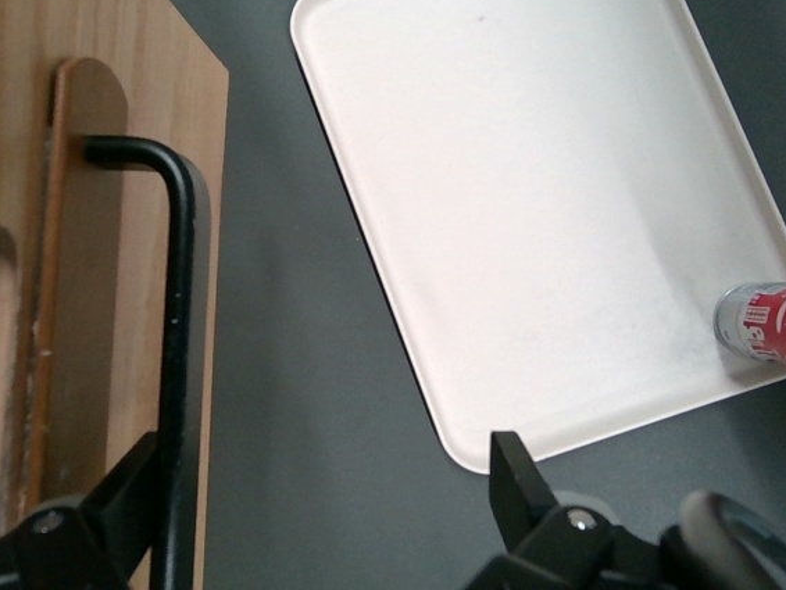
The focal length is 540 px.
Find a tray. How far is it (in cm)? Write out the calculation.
Position in the image: (563, 200)
Edges: (368, 243), (732, 110)
Span in the image = √((732 − 368)² + (243 − 110)²) = 388 px
Real span ≈ 27.3 cm
Distance = focal length × real span ÷ span in the image = 540 × 27.3 ÷ 388 = 38.0 cm
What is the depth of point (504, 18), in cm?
39.6
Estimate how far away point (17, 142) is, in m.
0.129
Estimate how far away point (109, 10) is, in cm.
16.9
